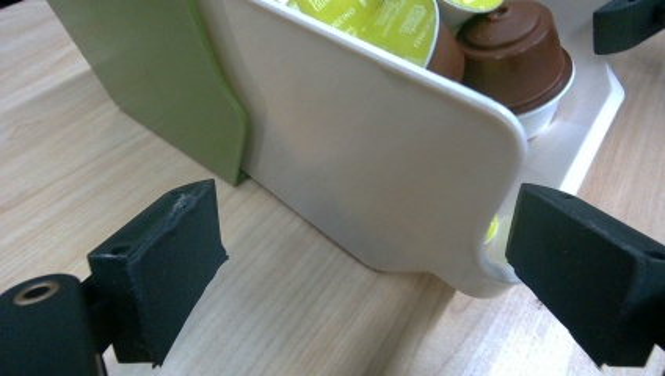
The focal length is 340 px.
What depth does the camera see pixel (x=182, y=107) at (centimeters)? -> 15.9 centimeters
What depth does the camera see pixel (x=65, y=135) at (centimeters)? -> 22.2 centimeters
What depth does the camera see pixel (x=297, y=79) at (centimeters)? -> 9.5 centimeters
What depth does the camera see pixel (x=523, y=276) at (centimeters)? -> 8.2 centimeters
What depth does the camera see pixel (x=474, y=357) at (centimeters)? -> 14.1 centimeters
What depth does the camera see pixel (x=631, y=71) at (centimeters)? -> 25.5 centimeters
